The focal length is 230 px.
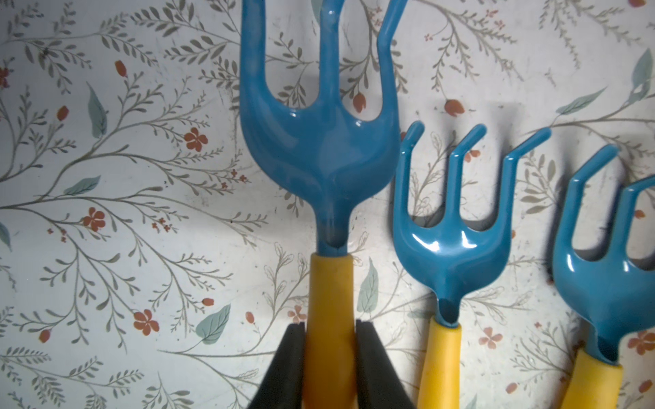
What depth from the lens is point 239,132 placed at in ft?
0.48

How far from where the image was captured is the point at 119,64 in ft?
0.49

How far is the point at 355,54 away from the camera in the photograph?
0.457 ft

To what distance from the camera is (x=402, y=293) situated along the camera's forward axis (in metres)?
0.15

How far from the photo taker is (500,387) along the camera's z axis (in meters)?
0.15

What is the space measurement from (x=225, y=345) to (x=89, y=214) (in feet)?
0.42

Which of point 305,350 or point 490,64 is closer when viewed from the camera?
point 305,350

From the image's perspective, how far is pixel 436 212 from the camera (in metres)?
0.15

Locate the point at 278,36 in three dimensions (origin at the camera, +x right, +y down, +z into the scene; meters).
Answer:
(-0.030, -0.096, 0.141)

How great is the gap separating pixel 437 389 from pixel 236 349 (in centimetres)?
13.4

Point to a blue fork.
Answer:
(318,152)

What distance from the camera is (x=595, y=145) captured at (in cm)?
13.7

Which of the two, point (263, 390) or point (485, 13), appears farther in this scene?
point (485, 13)

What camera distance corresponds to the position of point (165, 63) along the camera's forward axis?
0.481 ft

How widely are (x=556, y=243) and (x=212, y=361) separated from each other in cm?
23.7

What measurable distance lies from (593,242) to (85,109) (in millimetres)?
337

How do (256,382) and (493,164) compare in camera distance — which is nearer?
(493,164)

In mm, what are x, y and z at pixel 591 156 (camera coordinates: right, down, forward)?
(152, -25, 131)
